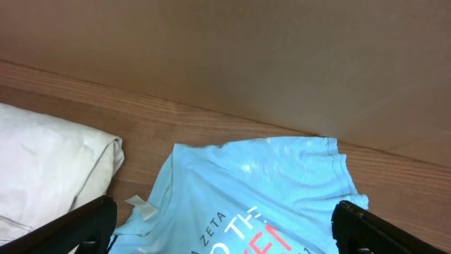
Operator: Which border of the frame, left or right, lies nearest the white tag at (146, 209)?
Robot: left
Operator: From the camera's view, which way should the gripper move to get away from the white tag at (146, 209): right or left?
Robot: right
